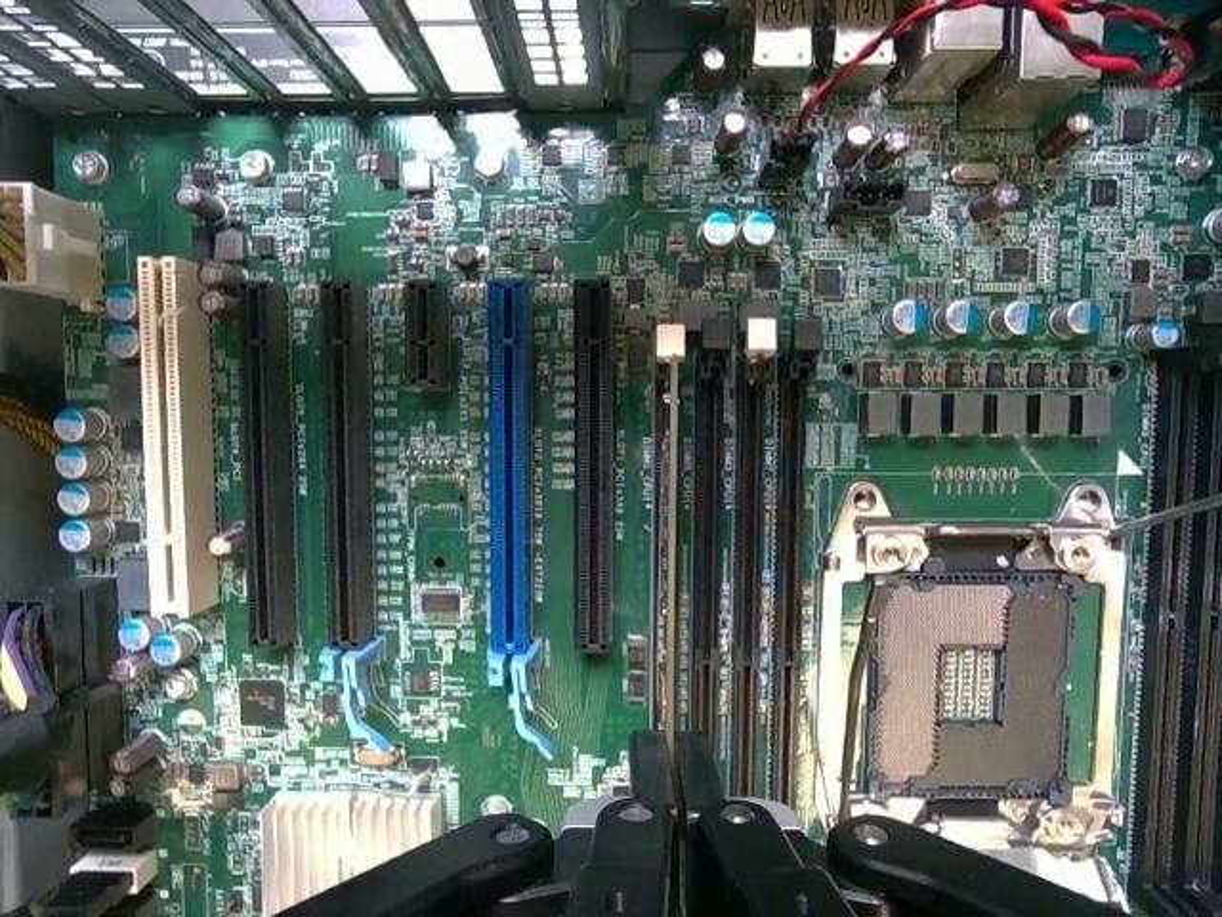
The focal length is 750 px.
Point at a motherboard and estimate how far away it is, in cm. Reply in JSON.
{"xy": [566, 434], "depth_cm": 19.1}
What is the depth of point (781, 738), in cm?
19.4
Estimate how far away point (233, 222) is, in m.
0.188
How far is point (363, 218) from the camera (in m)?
0.188
